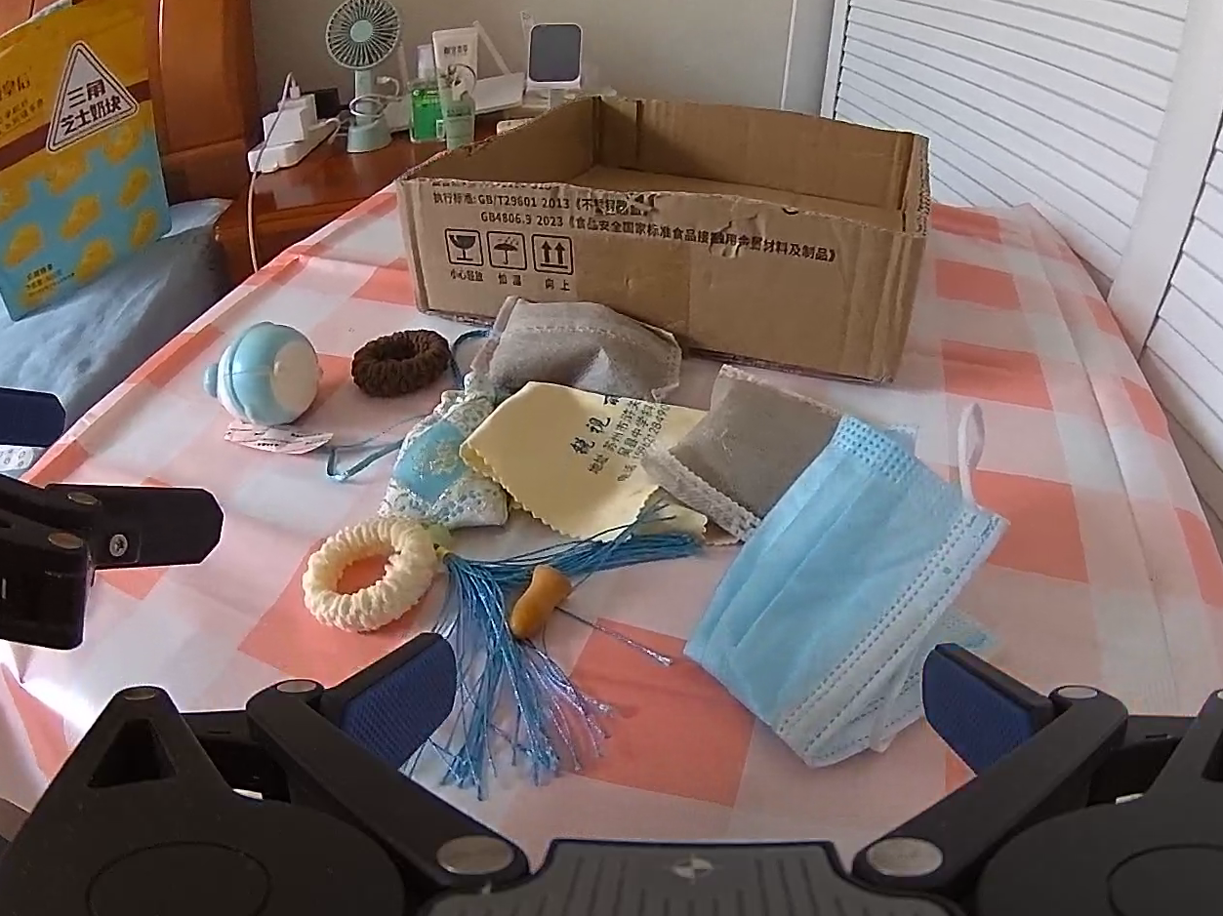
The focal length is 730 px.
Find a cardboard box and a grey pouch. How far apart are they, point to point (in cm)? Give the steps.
Cardboard box: at (767, 237), depth ≈ 29.5 cm
Grey pouch: at (561, 342), depth ≈ 30.5 cm
Difference across the image ≈ 9.8 cm
Depth difference = 30.5 - 29.5 = 1.0 cm
Distance = √(difference across the image² + depth difference²) = √(9.8² + 1.0²) = 9.9 cm
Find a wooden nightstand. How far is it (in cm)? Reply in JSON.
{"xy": [296, 201], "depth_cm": 67.5}
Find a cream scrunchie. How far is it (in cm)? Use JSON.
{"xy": [383, 602], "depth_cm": 21.0}
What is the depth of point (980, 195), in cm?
67.8
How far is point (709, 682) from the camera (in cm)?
20.9
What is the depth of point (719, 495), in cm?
24.8
